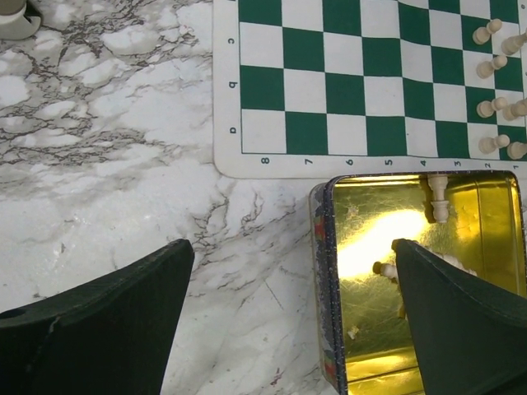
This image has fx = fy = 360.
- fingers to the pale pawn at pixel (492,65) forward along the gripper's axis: 23.9 centimetres
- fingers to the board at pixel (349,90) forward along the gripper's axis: 20.0 centimetres
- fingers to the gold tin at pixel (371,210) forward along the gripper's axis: 11.5 centimetres
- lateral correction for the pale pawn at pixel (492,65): 18.6 centimetres to the right
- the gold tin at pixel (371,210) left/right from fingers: 6.2 centimetres to the right
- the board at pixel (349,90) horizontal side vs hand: right
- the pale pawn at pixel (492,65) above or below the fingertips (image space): above
